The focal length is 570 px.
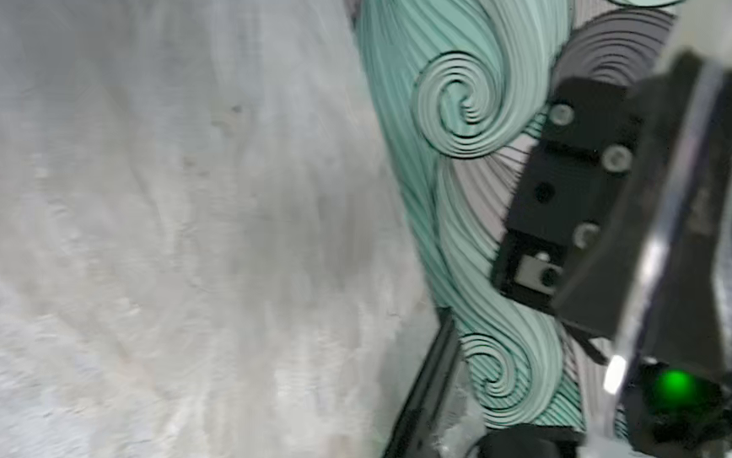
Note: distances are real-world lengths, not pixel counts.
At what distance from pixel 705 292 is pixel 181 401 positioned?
237 mm

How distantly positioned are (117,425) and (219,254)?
0.374 ft

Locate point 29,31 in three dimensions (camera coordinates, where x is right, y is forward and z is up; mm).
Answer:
(-138, 260, 74)

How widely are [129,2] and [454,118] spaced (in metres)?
0.43

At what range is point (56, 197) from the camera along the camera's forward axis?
9.77 inches

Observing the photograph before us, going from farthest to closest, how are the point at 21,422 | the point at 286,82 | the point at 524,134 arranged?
the point at 524,134, the point at 286,82, the point at 21,422

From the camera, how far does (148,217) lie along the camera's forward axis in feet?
0.96

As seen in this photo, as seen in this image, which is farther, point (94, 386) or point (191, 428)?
point (191, 428)

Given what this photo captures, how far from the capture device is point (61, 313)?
0.23m

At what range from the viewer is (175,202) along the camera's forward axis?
0.31m

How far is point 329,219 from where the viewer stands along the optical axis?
472 millimetres

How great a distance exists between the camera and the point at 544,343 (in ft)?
2.35

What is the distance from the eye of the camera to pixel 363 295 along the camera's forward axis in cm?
49.6

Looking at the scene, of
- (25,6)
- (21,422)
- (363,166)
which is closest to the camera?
(21,422)

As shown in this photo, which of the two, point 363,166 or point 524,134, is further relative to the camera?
point 524,134

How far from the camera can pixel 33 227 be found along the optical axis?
0.23 m

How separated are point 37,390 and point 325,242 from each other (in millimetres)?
259

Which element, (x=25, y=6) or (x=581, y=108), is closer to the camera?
(x=581, y=108)

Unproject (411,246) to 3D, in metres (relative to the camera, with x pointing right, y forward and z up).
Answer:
(0.054, 0.648, -0.022)

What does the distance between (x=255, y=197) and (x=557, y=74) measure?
1.345 ft

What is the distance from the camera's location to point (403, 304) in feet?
1.92

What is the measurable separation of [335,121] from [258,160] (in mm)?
152

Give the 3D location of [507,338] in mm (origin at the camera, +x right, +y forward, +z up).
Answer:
(190, 731, -139)
